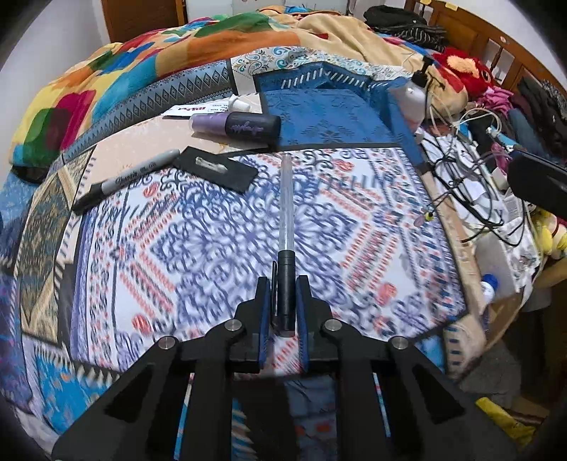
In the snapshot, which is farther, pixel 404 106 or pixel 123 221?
pixel 404 106

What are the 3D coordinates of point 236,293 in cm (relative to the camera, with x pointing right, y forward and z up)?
(-2.7, 12.0, -3.8)

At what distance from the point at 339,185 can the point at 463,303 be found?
0.450 ft

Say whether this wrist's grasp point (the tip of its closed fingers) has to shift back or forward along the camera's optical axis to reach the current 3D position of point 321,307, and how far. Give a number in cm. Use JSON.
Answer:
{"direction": "back", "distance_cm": 4.2}

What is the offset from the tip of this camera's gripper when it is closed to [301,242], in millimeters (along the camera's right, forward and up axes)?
(11, 5, 26)

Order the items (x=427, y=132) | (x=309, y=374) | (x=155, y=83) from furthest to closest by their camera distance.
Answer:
(x=427, y=132) → (x=155, y=83) → (x=309, y=374)

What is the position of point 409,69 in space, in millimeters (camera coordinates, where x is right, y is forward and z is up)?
(267, 312, 338)

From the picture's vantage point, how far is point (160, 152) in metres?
0.16

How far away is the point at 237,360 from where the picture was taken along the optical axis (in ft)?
0.20

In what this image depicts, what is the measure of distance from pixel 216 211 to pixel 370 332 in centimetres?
12.5

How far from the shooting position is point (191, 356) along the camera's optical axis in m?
0.06

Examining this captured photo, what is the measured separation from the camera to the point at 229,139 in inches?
6.71

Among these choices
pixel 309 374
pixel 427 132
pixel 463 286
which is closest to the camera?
pixel 309 374

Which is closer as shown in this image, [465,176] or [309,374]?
[309,374]

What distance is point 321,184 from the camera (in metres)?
0.15

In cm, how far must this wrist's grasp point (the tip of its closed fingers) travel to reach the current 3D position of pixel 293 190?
6.5

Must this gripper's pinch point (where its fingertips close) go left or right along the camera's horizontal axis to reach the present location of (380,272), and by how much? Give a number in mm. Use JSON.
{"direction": "right", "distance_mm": 62}

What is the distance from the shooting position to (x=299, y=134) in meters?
0.18

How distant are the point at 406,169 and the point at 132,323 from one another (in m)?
0.25

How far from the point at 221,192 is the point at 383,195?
4.81 inches

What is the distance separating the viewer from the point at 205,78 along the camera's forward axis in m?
0.24

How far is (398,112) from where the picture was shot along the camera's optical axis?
19.9 centimetres

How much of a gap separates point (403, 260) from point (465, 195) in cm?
26.2

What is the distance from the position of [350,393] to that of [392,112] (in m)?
0.26

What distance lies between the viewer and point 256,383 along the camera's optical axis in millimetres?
98

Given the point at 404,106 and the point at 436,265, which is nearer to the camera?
the point at 436,265

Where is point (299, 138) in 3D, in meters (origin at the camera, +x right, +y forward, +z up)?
(0.013, 0.176, 0.077)
